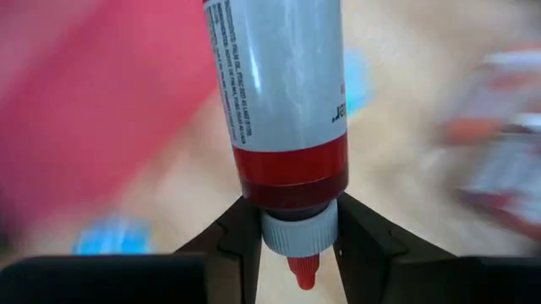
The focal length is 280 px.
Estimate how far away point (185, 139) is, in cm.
27.7
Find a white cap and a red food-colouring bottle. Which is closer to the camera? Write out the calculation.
White cap: at (299, 239), depth ≈ 8.4 cm
Red food-colouring bottle: at (276, 36), depth ≈ 6.4 cm
Comparison: 6.4 < 8.4
Answer: red food-colouring bottle
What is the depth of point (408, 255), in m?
0.06
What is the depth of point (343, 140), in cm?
7.9
